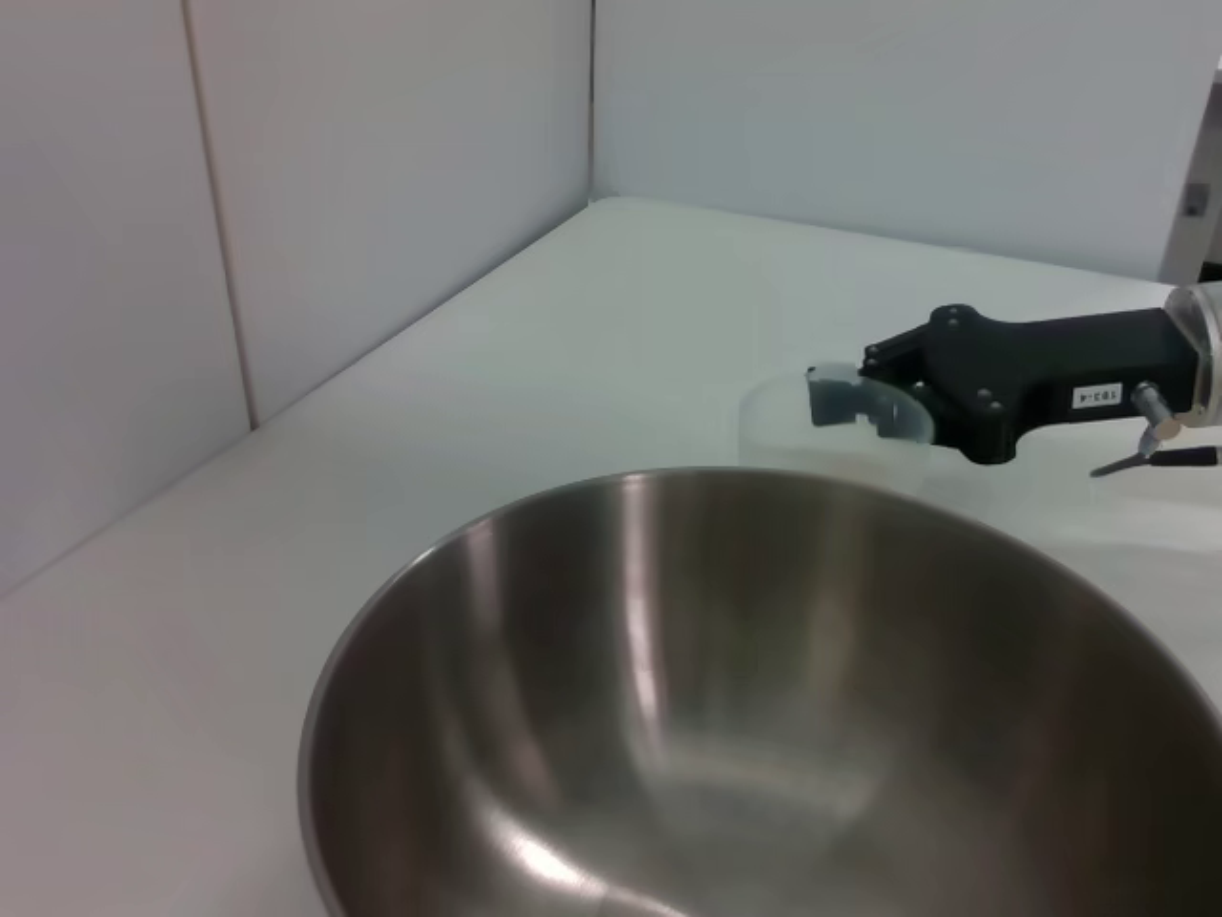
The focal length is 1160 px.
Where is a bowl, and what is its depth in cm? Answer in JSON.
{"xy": [764, 709], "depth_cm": 38.5}
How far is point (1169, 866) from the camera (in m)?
0.287
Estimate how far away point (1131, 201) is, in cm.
72.7
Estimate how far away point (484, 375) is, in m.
0.617
